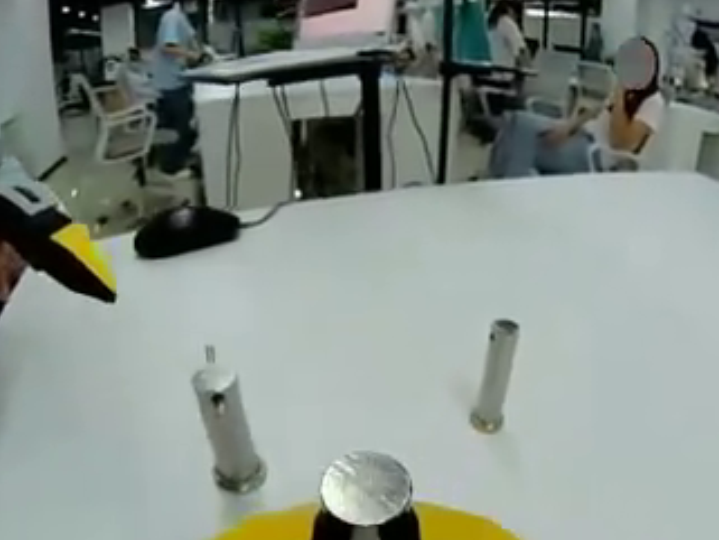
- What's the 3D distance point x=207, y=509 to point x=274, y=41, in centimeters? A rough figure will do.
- roughly 288 cm
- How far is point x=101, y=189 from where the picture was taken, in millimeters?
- About 3343 mm from the camera.
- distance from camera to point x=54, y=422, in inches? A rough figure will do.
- I'd estimate 9 in.
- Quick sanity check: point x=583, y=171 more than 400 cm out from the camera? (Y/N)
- N.
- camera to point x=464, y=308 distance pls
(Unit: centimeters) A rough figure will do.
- Its depth is about 35 cm.
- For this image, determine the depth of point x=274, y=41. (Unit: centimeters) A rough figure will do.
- 261 cm, roughly.
